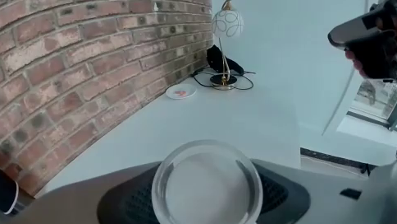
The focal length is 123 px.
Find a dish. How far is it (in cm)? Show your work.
Pixel: (179, 91)
Opposite edges: (166, 91), (195, 91)
Apparent size = 195 - 166 = 29 px
Physical size ≈ 14.8 cm
Depth = focal length · physical size / apparent size = 123 · 14.8 / 29 = 62.8 cm
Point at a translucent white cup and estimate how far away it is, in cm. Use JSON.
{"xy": [206, 192], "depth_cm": 8.7}
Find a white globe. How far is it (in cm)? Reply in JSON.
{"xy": [227, 23], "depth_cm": 41.1}
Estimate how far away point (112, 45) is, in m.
0.334
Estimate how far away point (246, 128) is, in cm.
39.0
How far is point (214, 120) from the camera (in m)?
0.430
